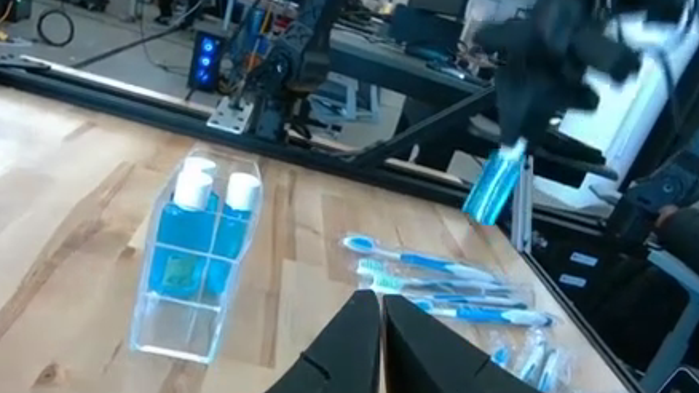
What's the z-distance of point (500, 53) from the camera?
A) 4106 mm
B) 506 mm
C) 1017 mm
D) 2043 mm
B
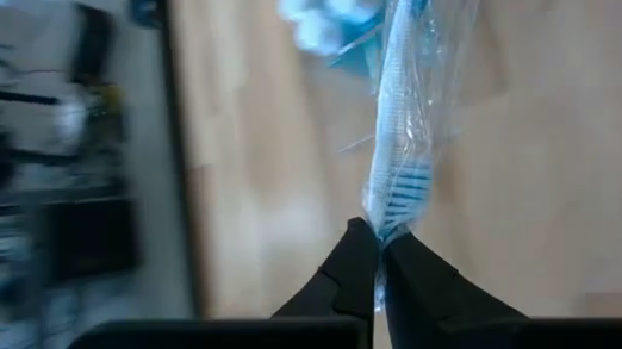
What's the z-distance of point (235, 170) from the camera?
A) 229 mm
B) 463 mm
B
